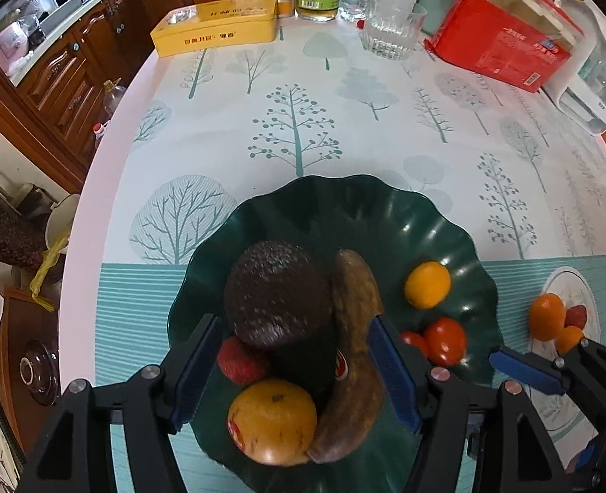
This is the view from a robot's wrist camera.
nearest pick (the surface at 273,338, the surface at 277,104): surface at 273,338
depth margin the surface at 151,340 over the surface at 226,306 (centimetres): 4.0
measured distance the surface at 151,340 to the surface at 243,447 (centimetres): 11.2
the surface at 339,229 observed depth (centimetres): 19.8
